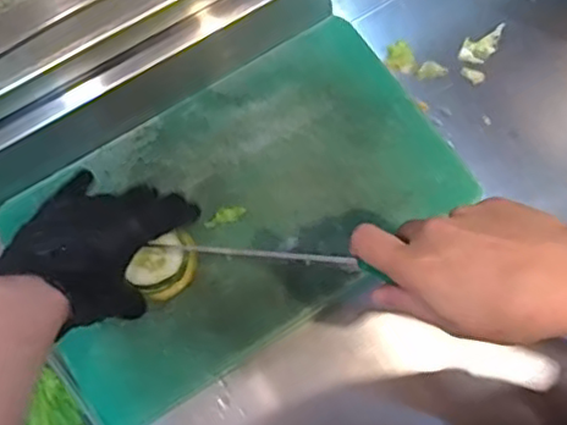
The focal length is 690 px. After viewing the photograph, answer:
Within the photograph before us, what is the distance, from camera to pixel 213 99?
1.826ft

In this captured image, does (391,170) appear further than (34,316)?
Yes

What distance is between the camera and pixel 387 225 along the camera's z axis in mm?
520

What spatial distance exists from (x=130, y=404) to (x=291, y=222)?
0.17 m

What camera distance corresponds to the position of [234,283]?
0.51m

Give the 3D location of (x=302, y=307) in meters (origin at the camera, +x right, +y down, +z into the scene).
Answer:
(0.014, 0.068, 0.506)

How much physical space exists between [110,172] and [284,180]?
0.14 meters

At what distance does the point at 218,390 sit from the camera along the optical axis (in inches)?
20.05

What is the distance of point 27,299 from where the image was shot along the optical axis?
0.36 meters

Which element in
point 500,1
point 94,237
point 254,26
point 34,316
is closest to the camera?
point 34,316

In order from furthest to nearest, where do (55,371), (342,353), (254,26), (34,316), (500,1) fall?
(500,1) → (254,26) → (342,353) → (55,371) → (34,316)

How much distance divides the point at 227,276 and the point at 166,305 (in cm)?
4.9

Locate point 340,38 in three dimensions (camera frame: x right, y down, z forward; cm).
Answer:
(4.7, -14.5, 57.4)

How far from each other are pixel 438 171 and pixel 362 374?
162 mm

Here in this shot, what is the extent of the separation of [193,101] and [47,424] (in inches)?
10.25

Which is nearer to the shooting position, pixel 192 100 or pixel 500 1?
pixel 192 100

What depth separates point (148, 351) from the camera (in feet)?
1.62

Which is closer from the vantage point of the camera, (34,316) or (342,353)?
(34,316)

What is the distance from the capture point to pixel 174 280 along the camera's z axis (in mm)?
479

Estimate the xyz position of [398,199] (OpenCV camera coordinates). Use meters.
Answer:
(0.087, -0.010, 0.525)

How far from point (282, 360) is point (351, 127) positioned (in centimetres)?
18.8

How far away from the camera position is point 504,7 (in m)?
0.76

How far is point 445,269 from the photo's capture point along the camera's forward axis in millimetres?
349
